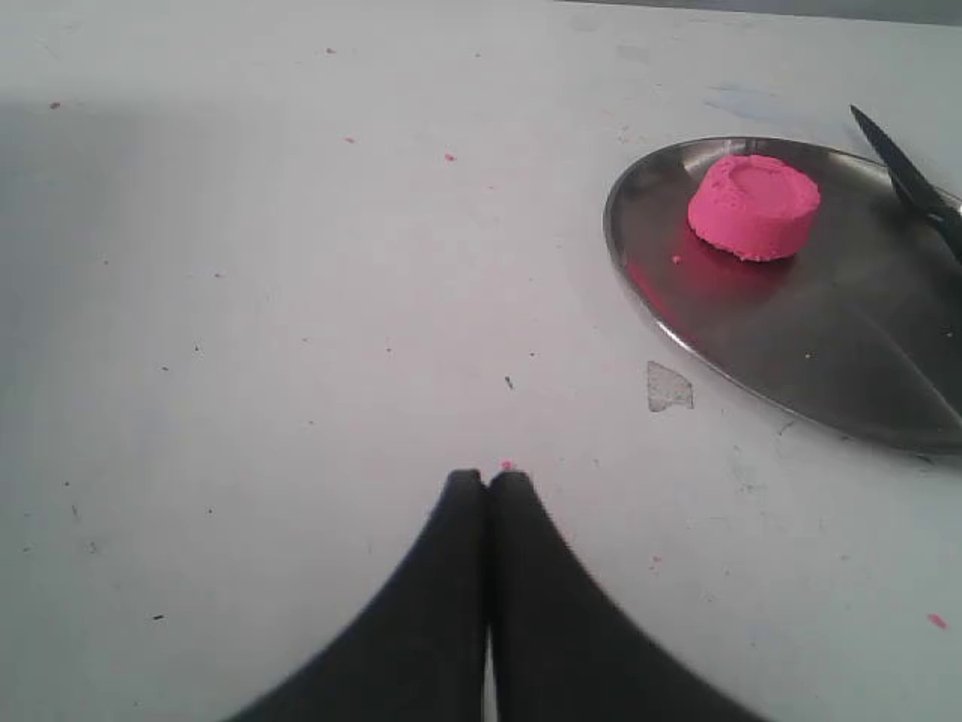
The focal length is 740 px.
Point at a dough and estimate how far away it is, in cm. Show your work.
Position in the image: (755, 206)
Edges: (701, 181), (807, 234)
Size in pixels = sqrt((807 - 701)^2 + (234 - 181)^2) = 119 px
Real size: about 6.3 cm
Depth = focal length * real size / size in pixels = 740 * 6.3 / 119 = 39.2 cm
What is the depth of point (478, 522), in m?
0.10
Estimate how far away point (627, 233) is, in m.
0.41
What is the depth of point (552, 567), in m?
0.09
